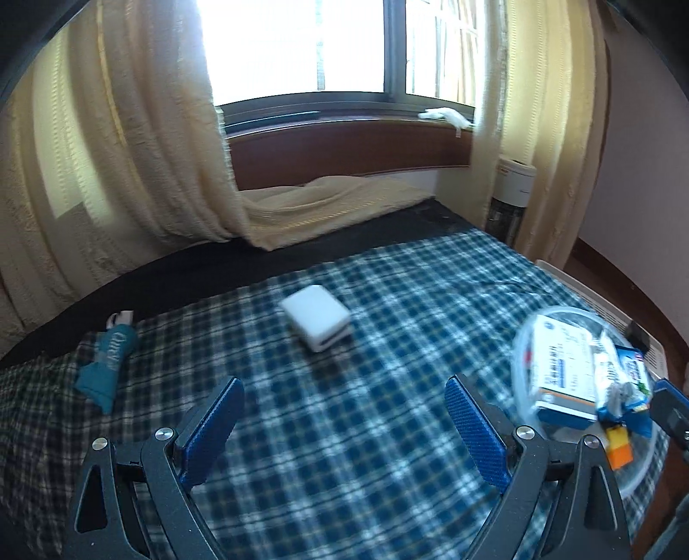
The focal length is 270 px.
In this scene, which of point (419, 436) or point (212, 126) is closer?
point (419, 436)

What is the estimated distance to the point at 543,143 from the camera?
0.550m

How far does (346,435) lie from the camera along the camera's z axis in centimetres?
18.8

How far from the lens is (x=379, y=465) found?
17.0 centimetres

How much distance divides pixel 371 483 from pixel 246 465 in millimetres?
96

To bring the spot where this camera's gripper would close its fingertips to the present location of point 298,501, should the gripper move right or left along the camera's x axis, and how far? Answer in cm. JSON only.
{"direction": "left", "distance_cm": 3.4}

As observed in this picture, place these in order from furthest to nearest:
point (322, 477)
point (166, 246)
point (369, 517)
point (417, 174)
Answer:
point (417, 174), point (166, 246), point (322, 477), point (369, 517)

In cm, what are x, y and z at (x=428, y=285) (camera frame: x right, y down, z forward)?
(10.0, -2.2, 31.5)

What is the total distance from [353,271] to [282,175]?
0.212 meters

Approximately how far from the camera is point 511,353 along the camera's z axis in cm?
23.4

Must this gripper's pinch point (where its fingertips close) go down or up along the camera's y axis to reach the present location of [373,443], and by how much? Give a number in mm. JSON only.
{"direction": "down", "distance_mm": 73}

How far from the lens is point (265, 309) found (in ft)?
0.953

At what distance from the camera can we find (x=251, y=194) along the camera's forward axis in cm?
36.0

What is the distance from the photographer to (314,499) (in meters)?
0.152

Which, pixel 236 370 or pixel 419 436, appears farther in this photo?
pixel 236 370

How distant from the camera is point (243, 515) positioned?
0.448 ft

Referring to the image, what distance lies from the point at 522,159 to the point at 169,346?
0.805 meters

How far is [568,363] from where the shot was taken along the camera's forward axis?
6.50 inches

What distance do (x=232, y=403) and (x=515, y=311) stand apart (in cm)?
31.0

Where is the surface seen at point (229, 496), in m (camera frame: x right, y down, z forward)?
(-0.088, 0.145, 0.147)

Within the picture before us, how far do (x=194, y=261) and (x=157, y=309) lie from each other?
0.100m

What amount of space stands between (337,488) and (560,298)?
0.366 metres

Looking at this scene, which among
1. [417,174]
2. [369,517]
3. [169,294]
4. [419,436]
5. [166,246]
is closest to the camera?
[369,517]

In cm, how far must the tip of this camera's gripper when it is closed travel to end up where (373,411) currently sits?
9.3

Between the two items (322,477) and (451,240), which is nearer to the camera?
(322,477)

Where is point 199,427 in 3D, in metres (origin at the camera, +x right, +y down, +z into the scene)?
(-0.048, 0.040, 0.070)

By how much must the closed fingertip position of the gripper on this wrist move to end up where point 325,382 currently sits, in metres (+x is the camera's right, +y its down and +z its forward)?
(-0.018, 0.034, 0.093)
